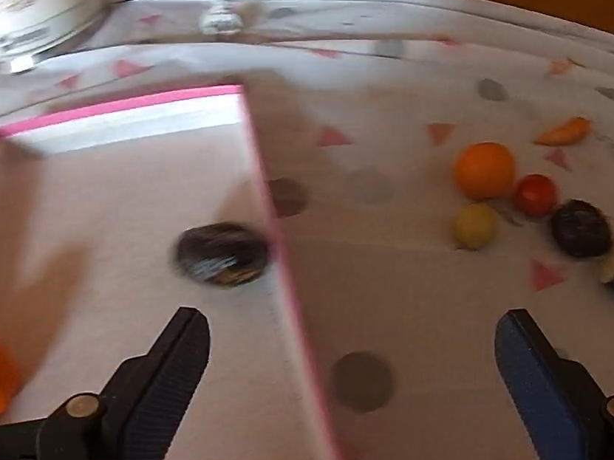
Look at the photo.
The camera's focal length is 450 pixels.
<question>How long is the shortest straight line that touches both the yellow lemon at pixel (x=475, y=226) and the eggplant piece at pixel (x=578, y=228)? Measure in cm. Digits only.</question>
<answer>4.2</answer>
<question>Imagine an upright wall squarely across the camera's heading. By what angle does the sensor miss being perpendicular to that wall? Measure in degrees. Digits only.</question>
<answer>38</answer>
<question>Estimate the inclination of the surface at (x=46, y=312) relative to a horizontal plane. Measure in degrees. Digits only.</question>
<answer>2</answer>
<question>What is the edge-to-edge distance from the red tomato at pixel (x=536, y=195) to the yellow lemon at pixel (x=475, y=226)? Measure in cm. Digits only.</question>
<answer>3.5</answer>
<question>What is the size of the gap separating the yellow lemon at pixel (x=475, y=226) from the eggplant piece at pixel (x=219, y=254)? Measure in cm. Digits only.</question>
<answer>11.0</answer>
